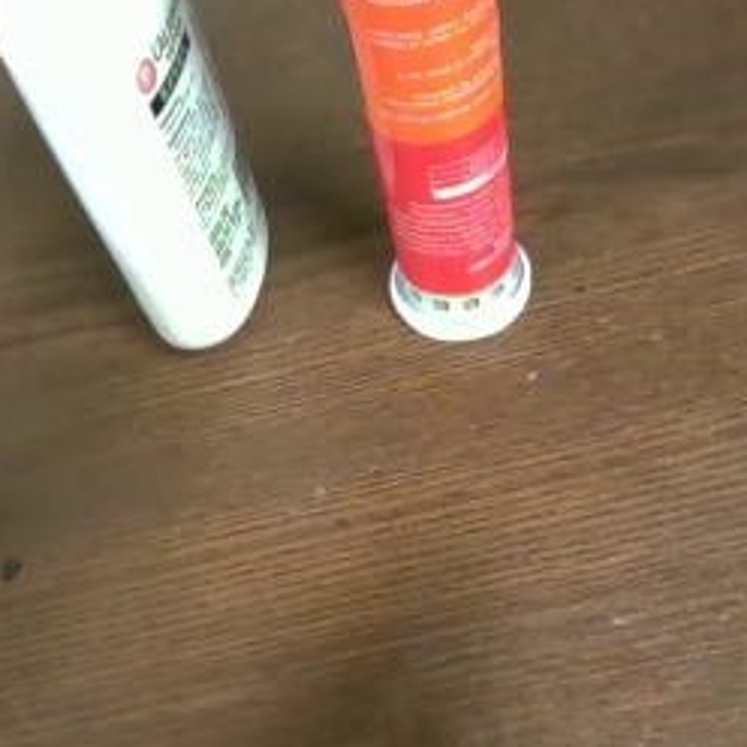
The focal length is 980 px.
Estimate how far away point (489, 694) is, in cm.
19.1
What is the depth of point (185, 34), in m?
0.193
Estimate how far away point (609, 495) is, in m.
0.209
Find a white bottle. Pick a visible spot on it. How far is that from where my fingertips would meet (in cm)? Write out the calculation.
Where the fingertips would meet: at (363, 738), depth ≈ 9.5 cm
White bottle: at (94, 34), depth ≈ 17.3 cm
Forward = object depth - fingertip depth = 17.3 - 9.5 = 7.8 cm
Right of the fingertips ≈ -4.8 cm
Down from the fingertips ≈ -9.6 cm
Total distance = √(forward² + right² + down²) = √(7.8² + (-4.8)² + (-9.6)²) = 13.3 cm
